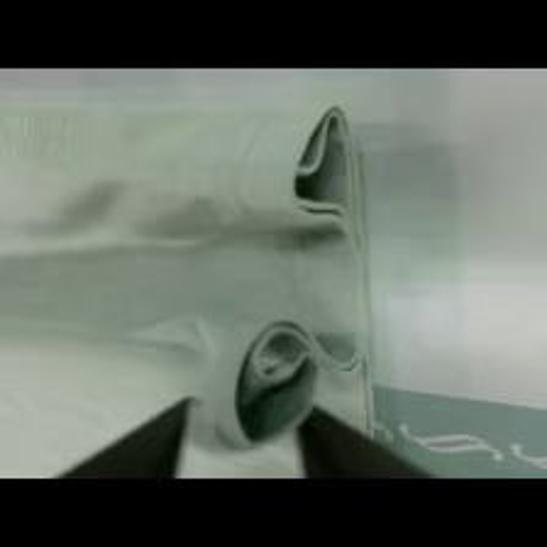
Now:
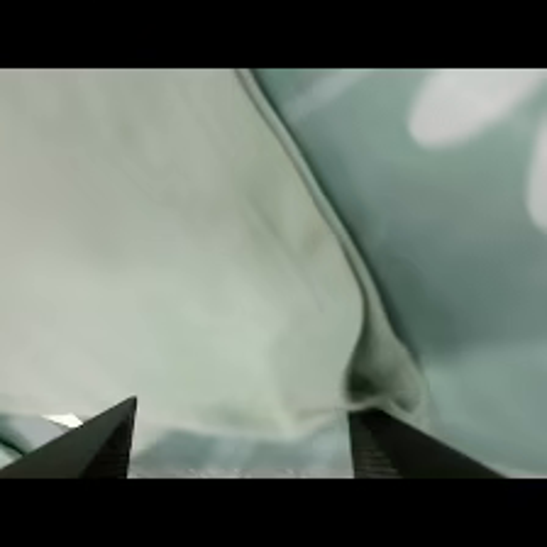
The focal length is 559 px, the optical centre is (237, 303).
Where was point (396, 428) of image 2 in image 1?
on the gripper
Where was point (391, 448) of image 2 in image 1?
on the gripper
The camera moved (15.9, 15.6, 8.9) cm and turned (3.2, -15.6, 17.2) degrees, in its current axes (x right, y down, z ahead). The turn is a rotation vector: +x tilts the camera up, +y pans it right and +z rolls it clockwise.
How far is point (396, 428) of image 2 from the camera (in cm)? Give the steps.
Match in image 1: it moves with the camera, so can't triangulate
Depth by eye: about 16.5 cm
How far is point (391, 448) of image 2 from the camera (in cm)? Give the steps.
Match in image 1: it moves with the camera, so can't triangulate
Depth by eye: about 15.6 cm
